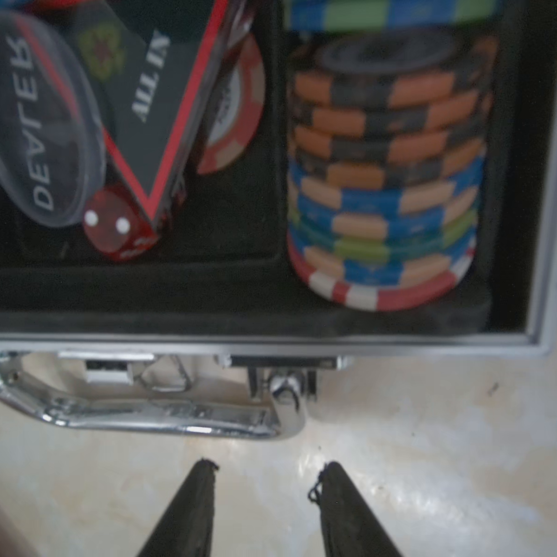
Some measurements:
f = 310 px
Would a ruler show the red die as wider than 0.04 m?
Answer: No
